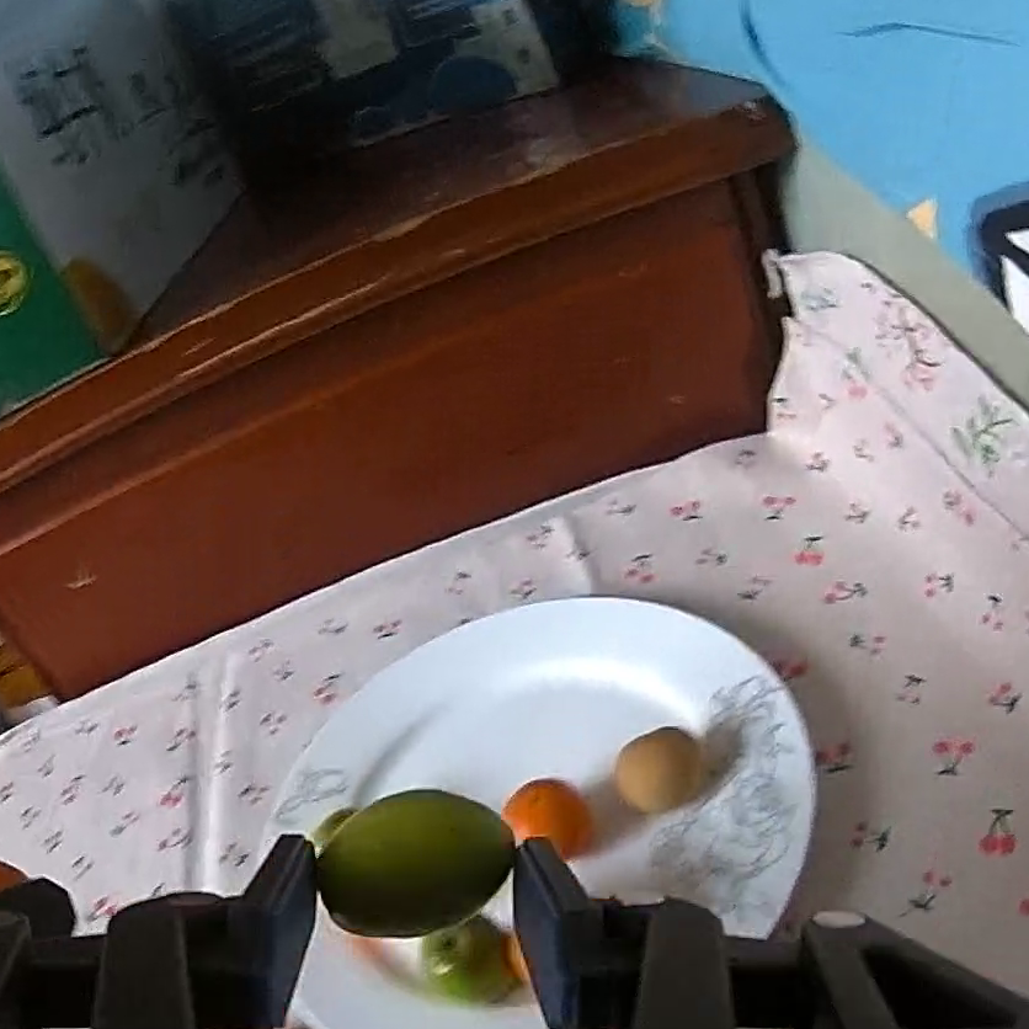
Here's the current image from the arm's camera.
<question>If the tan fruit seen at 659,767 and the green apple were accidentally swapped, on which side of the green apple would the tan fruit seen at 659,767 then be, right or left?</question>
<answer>left</answer>
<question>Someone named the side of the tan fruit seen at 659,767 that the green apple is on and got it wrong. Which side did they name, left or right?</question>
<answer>right</answer>
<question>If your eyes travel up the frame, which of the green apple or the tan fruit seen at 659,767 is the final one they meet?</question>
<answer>the tan fruit</answer>
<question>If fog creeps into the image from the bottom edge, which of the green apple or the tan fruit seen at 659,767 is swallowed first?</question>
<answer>the green apple</answer>
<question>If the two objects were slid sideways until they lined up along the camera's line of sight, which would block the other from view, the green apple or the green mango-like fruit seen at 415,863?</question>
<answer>the green mango-like fruit</answer>
